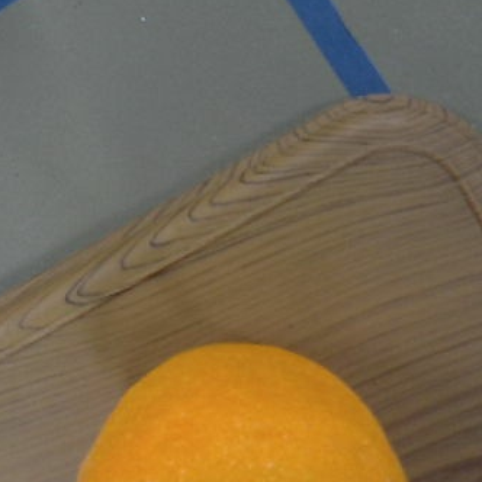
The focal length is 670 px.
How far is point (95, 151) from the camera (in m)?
0.19
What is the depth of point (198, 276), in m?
0.18
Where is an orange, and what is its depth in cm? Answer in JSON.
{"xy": [243, 424], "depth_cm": 13.6}
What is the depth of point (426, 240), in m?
0.17
